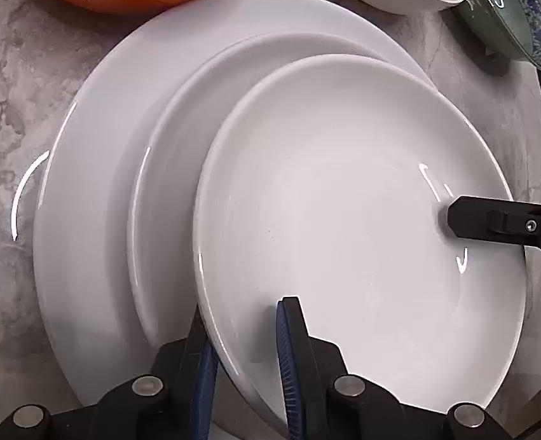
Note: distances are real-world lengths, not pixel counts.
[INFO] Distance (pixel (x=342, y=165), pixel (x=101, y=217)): 9 centimetres.
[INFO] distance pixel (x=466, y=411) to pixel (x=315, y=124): 11 centimetres.
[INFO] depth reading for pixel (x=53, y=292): 11 centimetres.
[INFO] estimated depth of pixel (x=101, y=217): 12 centimetres.
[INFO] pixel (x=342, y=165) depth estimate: 15 centimetres.
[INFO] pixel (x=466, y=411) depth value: 7 centimetres.
